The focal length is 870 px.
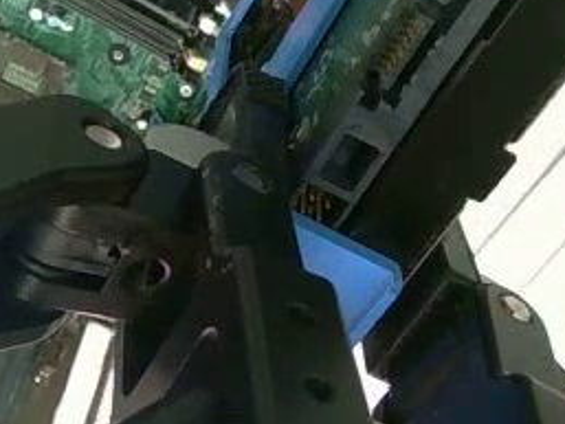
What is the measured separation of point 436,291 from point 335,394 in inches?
2.21

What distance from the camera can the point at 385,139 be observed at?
0.407 feet

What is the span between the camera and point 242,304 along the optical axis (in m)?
0.091

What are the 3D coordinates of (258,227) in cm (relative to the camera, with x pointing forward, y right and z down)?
(11.1, -0.3, 0.2)

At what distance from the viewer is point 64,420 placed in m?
0.466

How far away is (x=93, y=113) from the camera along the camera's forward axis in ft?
0.379

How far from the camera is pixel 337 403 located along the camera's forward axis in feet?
0.274

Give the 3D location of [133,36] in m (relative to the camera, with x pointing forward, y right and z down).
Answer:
(0.437, -0.075, -0.088)

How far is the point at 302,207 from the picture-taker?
0.430ft

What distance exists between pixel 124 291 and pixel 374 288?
3.7 cm

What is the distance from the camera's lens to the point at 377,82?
12.2 cm

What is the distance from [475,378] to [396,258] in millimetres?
22

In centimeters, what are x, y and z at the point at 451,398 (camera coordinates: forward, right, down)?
(12.2, 2.4, 2.6)

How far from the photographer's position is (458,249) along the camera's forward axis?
14.3 cm

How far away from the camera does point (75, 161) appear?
0.341 feet

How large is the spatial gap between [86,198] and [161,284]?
1.7cm

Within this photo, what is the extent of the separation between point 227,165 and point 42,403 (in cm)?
38.1
